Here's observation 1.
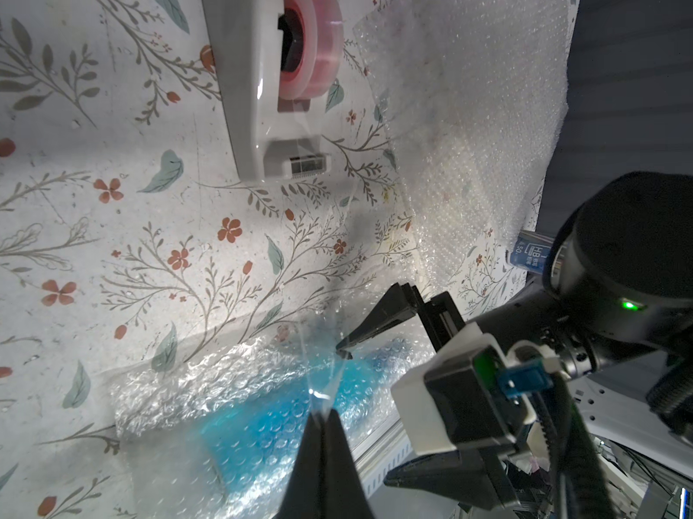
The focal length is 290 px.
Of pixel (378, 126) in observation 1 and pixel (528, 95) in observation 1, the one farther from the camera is pixel (528, 95) in observation 1.
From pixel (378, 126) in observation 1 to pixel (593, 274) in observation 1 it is 0.192 m.
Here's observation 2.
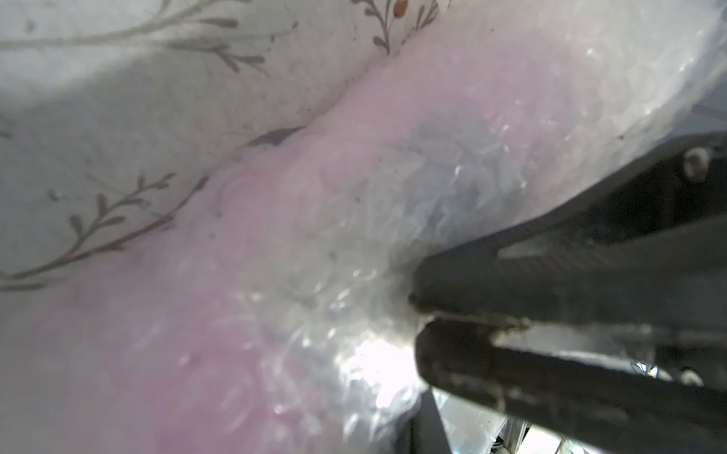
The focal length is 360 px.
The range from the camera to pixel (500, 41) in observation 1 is 0.368 m.
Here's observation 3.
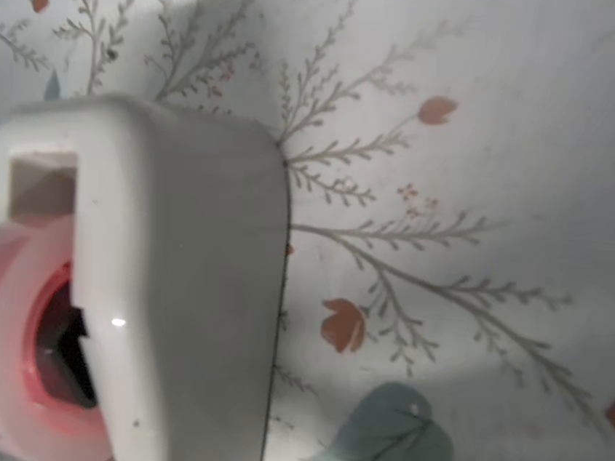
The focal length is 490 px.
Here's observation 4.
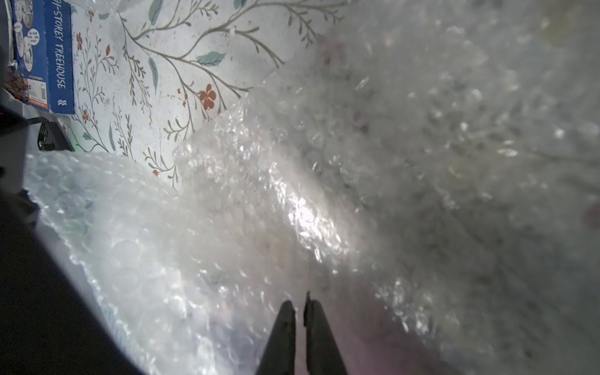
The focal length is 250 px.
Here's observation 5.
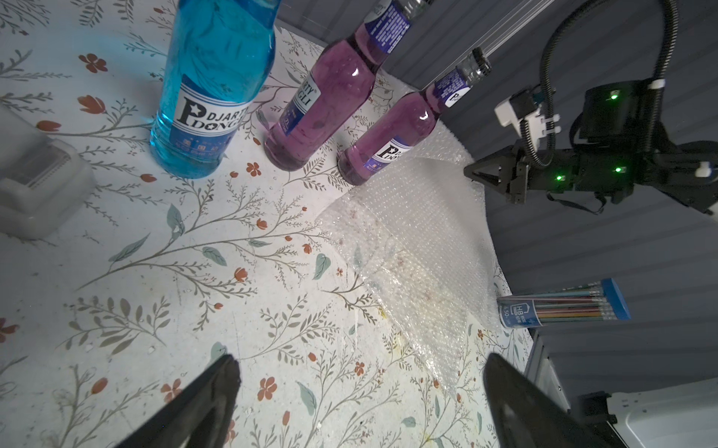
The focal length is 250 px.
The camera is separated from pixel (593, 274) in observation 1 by 0.131 m.
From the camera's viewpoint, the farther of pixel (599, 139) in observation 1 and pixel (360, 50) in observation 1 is pixel (599, 139) in observation 1.
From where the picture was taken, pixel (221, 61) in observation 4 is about 0.148 m away.
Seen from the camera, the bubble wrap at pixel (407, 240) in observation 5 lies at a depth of 0.424 m.
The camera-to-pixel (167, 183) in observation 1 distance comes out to 0.158 m.
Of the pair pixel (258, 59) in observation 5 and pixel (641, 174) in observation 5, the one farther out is pixel (641, 174) in observation 5.
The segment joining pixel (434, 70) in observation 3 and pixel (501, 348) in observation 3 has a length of 0.053 m.
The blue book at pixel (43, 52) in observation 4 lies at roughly 0.283 m from the camera.
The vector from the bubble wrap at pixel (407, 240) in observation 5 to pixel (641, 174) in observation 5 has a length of 0.293 m.
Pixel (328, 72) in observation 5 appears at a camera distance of 0.212 m.
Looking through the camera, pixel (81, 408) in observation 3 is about 0.086 m away.
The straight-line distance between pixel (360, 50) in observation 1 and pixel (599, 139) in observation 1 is 0.603 m.
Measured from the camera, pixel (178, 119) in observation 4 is 0.182 m away.
